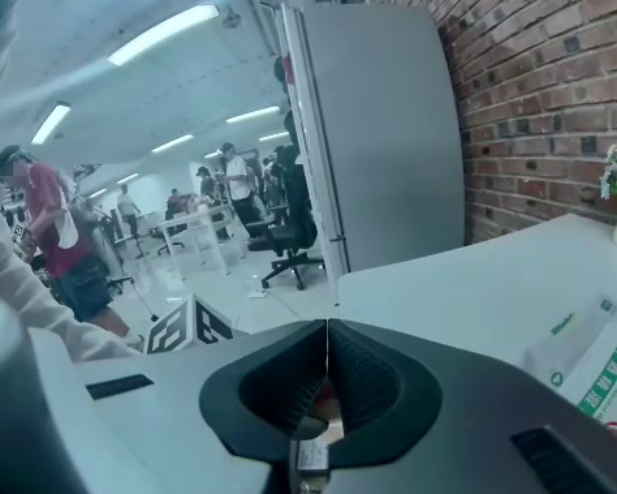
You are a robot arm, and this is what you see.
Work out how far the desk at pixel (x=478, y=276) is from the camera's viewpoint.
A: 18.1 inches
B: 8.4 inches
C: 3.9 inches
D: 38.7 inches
B
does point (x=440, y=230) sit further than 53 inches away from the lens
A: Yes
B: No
B
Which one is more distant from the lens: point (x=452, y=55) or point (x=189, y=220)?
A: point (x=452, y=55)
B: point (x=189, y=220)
B
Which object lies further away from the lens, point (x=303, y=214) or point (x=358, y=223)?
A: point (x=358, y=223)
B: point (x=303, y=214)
B
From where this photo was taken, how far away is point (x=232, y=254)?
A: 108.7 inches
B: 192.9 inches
A
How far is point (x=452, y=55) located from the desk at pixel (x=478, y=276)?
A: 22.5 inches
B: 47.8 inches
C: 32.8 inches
C
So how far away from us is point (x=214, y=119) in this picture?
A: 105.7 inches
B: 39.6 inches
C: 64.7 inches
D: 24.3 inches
A
